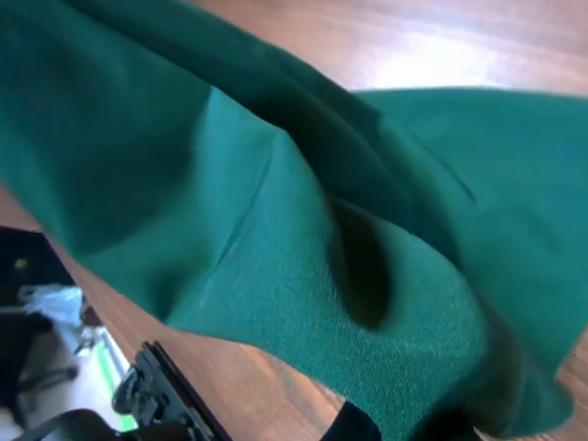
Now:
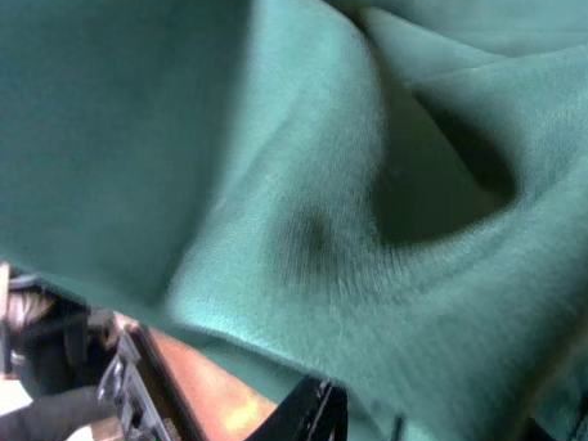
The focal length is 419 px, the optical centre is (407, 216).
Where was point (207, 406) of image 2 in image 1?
[226, 398]
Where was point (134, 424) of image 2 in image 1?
[156, 417]
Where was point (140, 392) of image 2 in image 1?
[165, 390]
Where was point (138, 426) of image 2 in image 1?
[160, 417]
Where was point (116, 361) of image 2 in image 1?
[131, 373]
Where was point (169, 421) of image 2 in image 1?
[193, 408]
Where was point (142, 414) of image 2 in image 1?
[164, 407]
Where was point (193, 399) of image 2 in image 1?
[210, 395]
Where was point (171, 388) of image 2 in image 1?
[187, 391]
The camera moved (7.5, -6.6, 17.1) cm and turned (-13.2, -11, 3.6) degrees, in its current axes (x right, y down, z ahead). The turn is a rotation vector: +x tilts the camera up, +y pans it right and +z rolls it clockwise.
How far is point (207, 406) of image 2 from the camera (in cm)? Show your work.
In image 1: (226, 398)
Lens distortion: small
Without the rotation = (226, 398) rotated by (13.2, 11, -3.6) degrees = (331, 292)
Disparity in x = 331 - 207 = 124 px
Pixels from centre = 331 - 407 = -76 px
Depth = (focal length * move right - pixels from centre * move ahead) / disparity = (419 * 7.5 - (-76) * 17.1) / 124 = (3142.5 - (-1299.6)) / 124 = 4442.1 / 124 = 35.8 cm
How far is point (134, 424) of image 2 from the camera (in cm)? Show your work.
In image 1: (156, 417)
Lens distortion: small
Without the rotation = (156, 417) rotated by (13.2, 11, -3.6) degrees = (277, 307)
Disparity in x = 277 - 134 = 143 px
Pixels from centre = 277 - 407 = -130 px
Depth = (focal length * move right - pixels from centre * move ahead) / disparity = (419 * 7.5 - (-130) * 17.1) / 143 = (3142.5 - (-2223)) / 143 = 5365.5 / 143 = 37.5 cm
